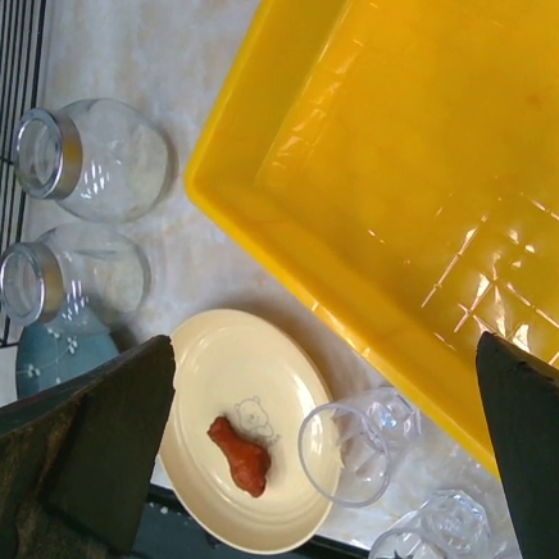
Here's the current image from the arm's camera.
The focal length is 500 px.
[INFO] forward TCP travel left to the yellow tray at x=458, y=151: 18.8 cm
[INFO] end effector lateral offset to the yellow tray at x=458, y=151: 8.0 cm to the right
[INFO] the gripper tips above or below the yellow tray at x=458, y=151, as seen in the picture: below
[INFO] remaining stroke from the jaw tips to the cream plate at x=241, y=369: 13.2 cm
